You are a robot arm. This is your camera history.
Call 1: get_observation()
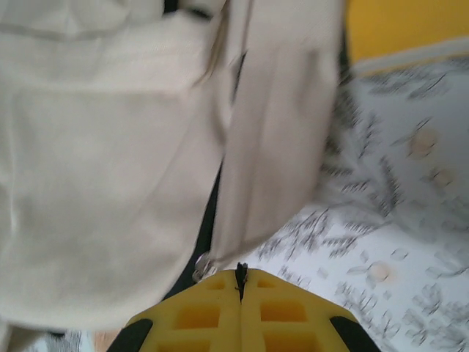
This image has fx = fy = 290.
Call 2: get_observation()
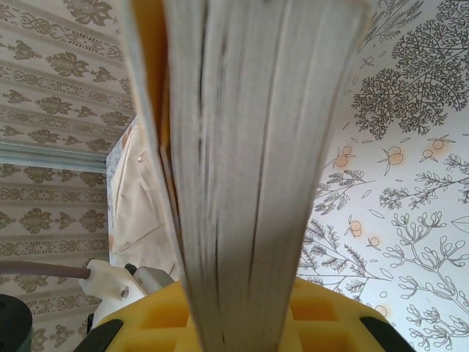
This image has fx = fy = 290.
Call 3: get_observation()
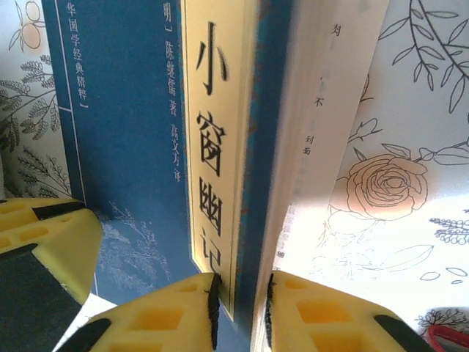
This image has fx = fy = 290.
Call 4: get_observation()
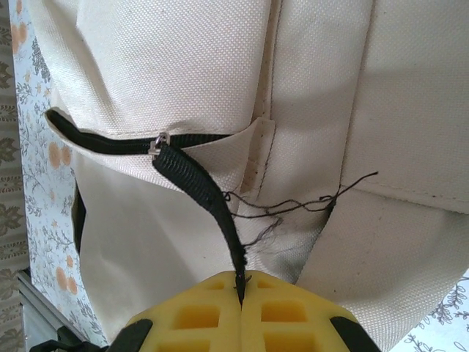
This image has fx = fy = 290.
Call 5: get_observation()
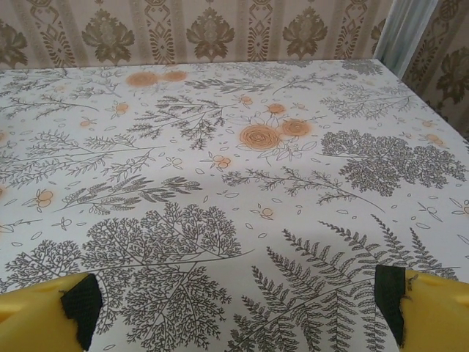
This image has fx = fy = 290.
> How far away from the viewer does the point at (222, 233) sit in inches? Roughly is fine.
~8 in
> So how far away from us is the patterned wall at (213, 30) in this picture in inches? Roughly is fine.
~16 in
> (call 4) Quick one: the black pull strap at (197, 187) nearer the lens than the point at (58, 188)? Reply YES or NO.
YES
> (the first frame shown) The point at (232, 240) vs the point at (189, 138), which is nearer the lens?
the point at (232, 240)
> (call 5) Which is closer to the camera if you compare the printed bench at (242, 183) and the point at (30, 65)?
the printed bench at (242, 183)
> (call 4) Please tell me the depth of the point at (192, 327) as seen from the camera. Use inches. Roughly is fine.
~3 in
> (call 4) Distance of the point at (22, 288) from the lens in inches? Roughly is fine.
~23 in
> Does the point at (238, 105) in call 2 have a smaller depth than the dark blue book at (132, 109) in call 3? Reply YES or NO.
YES
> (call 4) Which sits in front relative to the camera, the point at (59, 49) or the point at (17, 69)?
the point at (59, 49)
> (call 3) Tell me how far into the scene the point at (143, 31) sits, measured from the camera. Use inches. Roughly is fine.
~4 in
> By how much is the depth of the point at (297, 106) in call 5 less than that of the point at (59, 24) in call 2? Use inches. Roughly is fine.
6 in
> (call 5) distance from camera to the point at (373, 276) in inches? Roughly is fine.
~7 in
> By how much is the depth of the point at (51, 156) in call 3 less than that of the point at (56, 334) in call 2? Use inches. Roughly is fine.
20 in
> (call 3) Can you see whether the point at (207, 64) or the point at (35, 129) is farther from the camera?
the point at (35, 129)
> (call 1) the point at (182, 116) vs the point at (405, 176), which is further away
the point at (182, 116)
